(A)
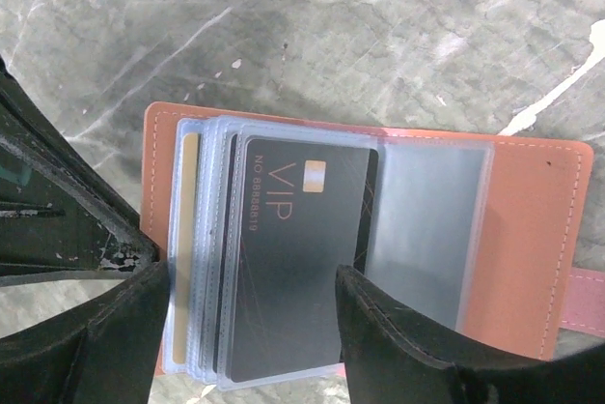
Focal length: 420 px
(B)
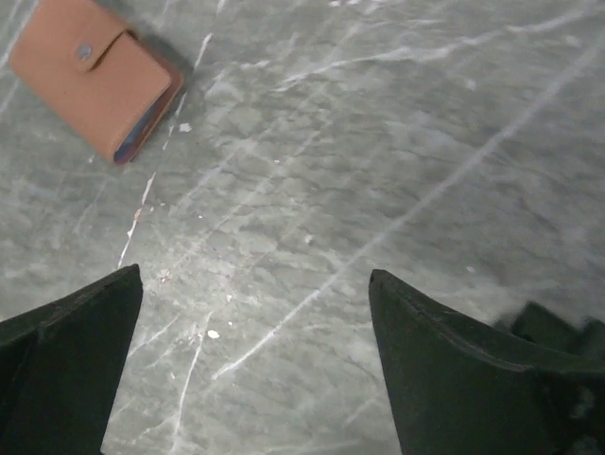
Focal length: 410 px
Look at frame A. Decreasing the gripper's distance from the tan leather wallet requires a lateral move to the right.
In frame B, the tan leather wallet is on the left.
